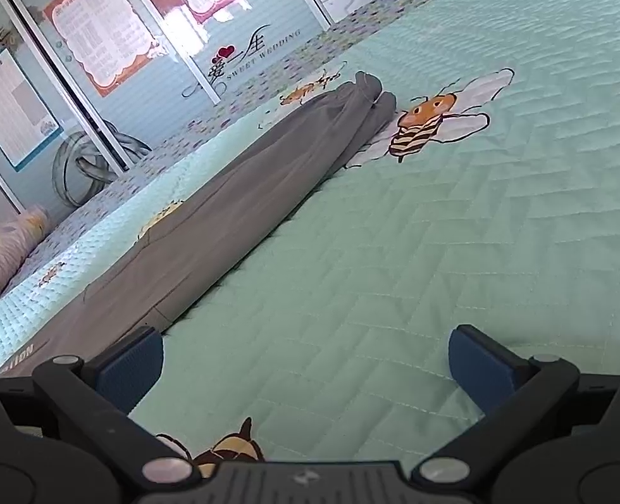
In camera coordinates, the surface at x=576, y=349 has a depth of 12.4 cm.
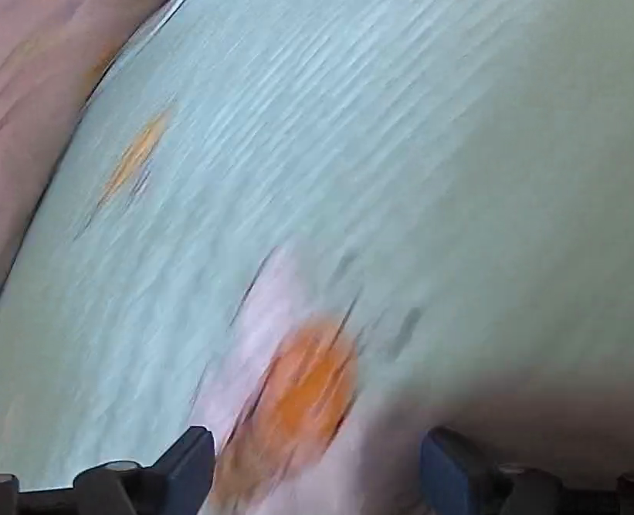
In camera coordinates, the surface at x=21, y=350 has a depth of 49.8 cm.
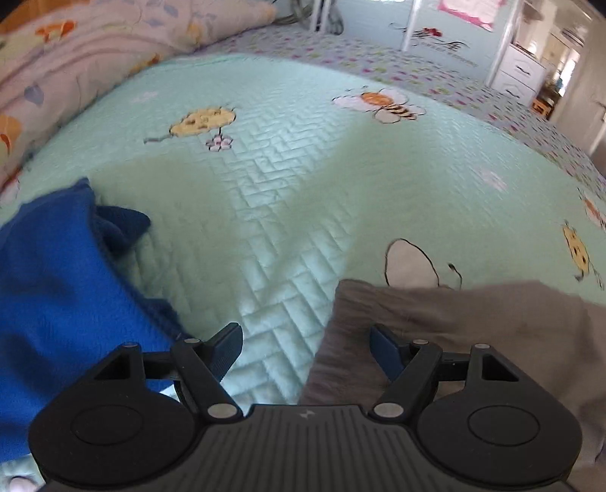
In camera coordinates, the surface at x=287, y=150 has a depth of 29.7 cm.
